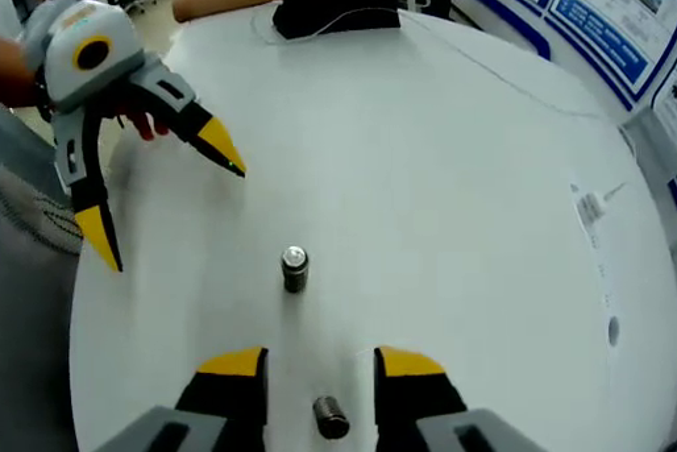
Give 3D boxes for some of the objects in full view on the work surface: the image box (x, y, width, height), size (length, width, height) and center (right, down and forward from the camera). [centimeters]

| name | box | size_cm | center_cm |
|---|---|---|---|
| metal cylinder | [281, 246, 29, 48] | [1.5, 1.4, 5.8] | [-2.6, 3.1, 16.9] |

